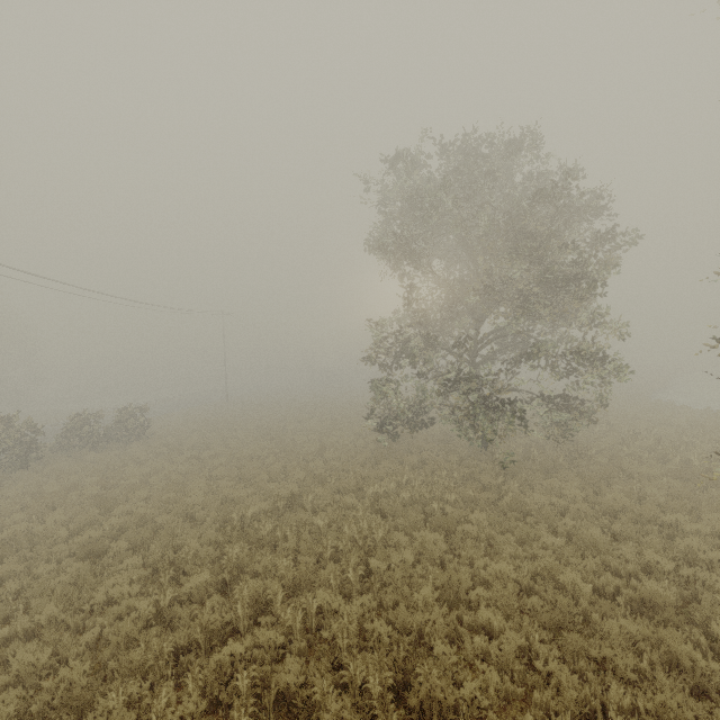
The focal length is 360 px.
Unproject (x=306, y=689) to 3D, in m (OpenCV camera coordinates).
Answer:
(-0.82, 5.06, 5.54)

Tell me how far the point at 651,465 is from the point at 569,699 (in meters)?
13.0

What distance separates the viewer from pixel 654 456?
15.5m

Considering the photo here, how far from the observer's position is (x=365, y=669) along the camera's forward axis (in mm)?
5441

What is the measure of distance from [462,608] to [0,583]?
11635 mm

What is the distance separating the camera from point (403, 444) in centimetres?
1920

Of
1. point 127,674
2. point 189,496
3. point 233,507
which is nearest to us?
point 127,674

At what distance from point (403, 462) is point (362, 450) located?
7.30ft

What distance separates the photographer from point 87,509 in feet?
44.1

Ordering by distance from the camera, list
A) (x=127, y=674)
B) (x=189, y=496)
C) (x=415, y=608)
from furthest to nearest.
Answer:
(x=189, y=496)
(x=415, y=608)
(x=127, y=674)

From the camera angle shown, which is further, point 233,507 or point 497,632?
point 233,507

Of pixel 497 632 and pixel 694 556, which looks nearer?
pixel 497 632

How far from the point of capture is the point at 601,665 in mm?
5973

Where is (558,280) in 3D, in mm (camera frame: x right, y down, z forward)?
(6606, -2639, 11977)

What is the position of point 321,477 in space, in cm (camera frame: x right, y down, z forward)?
(-158, 478, 1463)

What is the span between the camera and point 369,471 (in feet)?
49.9

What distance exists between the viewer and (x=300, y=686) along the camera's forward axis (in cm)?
591

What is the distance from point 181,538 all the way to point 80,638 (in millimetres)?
3825

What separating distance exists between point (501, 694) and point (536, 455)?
1228cm

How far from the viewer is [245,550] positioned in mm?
9062

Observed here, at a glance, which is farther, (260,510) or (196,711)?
(260,510)

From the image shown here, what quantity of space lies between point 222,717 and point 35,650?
406 centimetres

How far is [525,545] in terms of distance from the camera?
934cm
